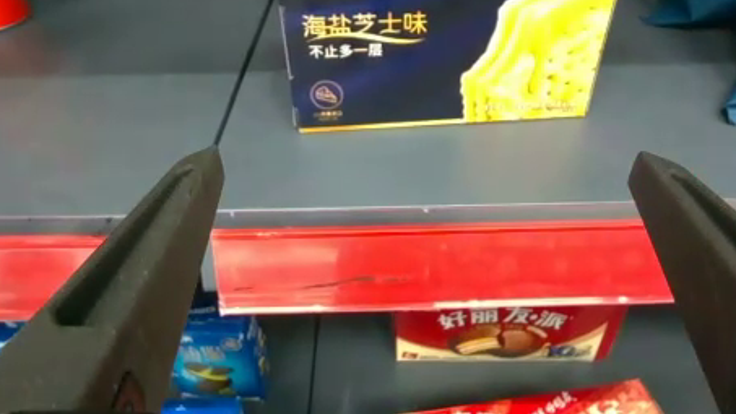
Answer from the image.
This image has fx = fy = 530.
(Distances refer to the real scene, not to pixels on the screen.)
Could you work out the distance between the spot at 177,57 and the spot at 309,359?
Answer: Approximately 402 millimetres.
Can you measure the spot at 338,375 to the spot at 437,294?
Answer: Looks like 414 millimetres.
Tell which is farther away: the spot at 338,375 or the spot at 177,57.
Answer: That would be the spot at 338,375.
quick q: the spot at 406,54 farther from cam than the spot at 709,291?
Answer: Yes.
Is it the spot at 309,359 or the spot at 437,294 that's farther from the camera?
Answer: The spot at 309,359 is further away.
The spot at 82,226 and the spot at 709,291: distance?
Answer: That's roughly 244 millimetres.
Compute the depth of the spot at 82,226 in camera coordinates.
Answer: Looks like 246 millimetres.
